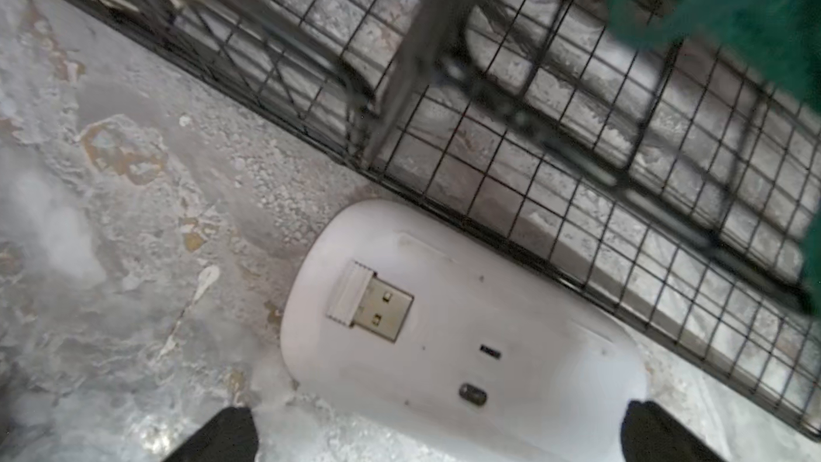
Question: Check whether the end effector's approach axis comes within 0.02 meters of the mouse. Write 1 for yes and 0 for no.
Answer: 1

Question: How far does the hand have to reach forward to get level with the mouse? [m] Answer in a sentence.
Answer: The along-axis distance from the fingertips to the mouse works out to 0.014 meters.

